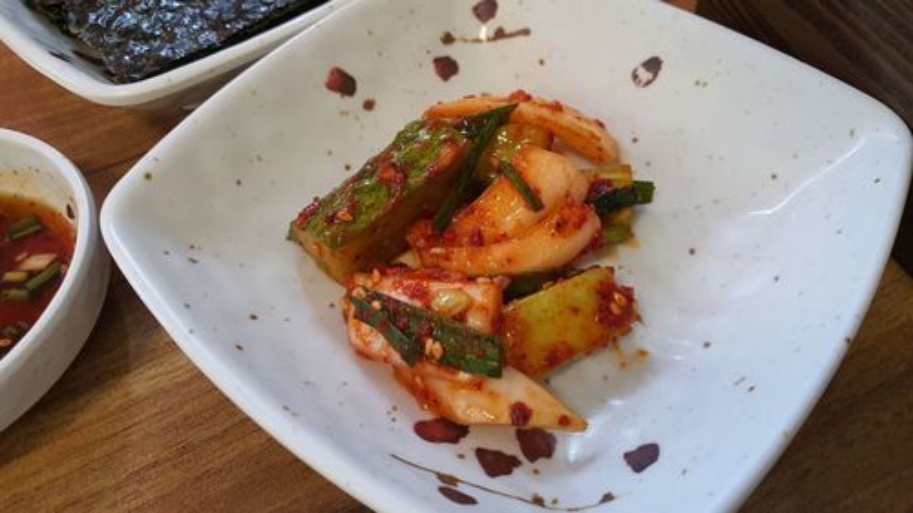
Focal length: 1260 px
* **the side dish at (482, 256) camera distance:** 29.6 cm
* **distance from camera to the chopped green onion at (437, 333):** 27.9 cm
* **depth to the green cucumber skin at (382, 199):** 29.9 cm
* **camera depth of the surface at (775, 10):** 34.1 cm
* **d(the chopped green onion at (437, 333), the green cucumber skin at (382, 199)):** 3.9 cm
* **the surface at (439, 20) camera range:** 34.5 cm
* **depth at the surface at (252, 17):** 36.5 cm
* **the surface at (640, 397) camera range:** 28.9 cm
